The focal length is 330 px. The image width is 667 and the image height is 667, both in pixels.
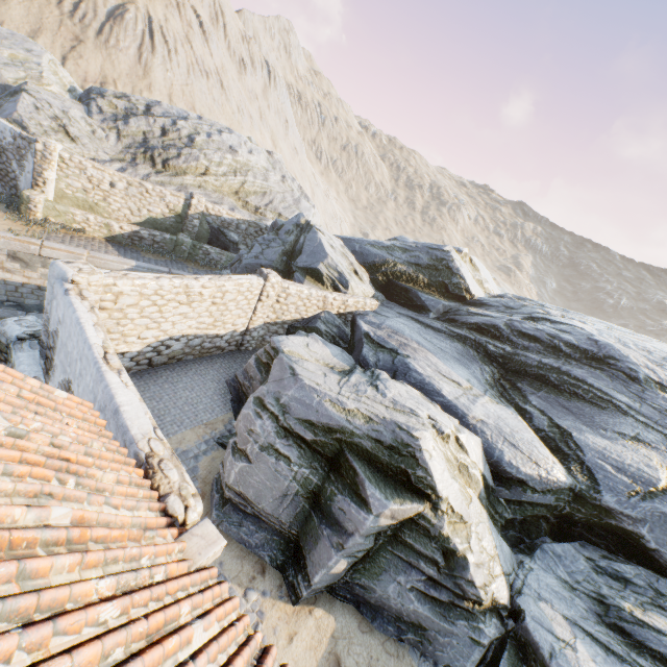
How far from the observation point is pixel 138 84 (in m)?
39.5

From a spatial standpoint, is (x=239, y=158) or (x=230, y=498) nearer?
(x=230, y=498)

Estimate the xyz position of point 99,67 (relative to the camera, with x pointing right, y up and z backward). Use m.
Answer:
(-26.00, 29.59, -37.06)

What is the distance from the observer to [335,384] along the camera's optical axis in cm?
831

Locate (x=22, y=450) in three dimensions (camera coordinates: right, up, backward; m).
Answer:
(-2.50, -0.94, -2.68)

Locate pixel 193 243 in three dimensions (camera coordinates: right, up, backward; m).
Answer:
(-7.47, 4.81, -17.78)

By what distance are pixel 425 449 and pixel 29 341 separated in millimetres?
9070

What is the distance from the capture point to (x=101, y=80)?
36.6 m

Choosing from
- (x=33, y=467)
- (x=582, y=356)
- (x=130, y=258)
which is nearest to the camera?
(x=33, y=467)

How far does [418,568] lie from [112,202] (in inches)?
740

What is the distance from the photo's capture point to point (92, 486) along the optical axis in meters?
3.02

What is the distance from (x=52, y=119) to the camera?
1780cm

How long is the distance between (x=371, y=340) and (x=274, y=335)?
4.02m

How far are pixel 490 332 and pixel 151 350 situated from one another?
1324cm

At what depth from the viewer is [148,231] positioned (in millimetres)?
16531

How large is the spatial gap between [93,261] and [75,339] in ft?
33.1

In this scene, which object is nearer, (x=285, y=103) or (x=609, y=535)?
(x=609, y=535)

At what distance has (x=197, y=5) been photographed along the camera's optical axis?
5750 cm

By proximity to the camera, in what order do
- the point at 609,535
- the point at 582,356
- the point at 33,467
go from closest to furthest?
the point at 33,467 → the point at 609,535 → the point at 582,356

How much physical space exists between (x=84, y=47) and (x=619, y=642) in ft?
191

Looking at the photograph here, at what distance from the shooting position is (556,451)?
9.73 m

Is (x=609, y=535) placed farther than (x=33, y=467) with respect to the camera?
Yes

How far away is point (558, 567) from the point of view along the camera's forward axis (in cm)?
805
